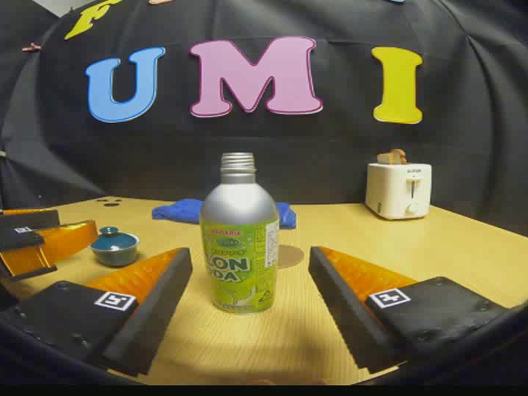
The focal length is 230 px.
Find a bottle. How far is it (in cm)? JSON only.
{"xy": [239, 241], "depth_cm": 16.6}
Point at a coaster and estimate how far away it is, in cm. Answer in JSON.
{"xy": [291, 255], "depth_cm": 34.7}
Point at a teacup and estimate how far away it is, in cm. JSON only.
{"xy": [114, 247], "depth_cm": 27.2}
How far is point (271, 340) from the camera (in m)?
0.157
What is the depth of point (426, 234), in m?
0.349
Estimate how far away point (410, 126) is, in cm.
56.6
